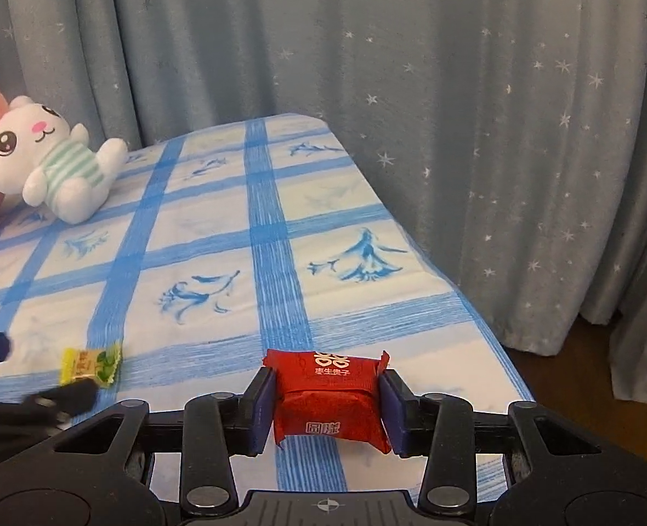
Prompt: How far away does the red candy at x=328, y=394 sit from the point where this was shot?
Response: The red candy at x=328, y=394 sits about 5.0 inches away.

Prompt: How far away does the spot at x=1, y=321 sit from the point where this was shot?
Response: The spot at x=1, y=321 sits about 10.1 inches away.

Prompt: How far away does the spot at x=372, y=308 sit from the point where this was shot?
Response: The spot at x=372, y=308 sits about 9.2 inches away.

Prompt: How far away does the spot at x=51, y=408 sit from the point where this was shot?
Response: The spot at x=51, y=408 sits about 5.6 inches away.

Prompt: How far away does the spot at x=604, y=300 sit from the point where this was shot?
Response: The spot at x=604, y=300 sits about 40.6 inches away.

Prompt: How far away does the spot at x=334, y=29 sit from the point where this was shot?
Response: The spot at x=334, y=29 sits about 22.5 inches away.

